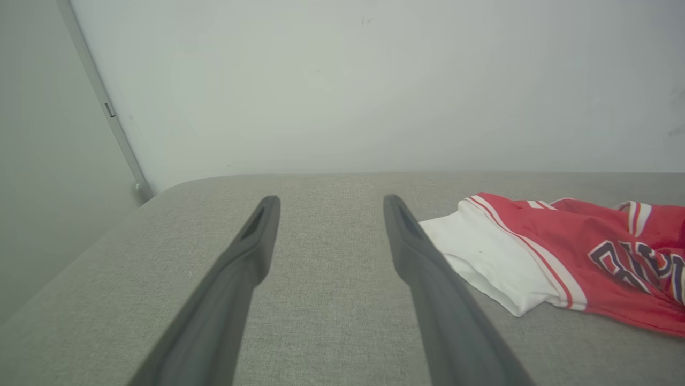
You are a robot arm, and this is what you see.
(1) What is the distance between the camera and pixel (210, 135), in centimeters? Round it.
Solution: Roughly 68 centimeters from the viewpoint.
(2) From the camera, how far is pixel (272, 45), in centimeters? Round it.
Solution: 57 centimeters, roughly.
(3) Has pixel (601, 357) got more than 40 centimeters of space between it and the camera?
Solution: No
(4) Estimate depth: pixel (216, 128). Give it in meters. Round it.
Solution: I'd estimate 0.67 meters.
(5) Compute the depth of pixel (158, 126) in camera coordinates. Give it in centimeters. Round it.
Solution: About 68 centimeters from the camera.
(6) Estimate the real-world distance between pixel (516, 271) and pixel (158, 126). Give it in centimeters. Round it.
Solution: Looks like 81 centimeters.
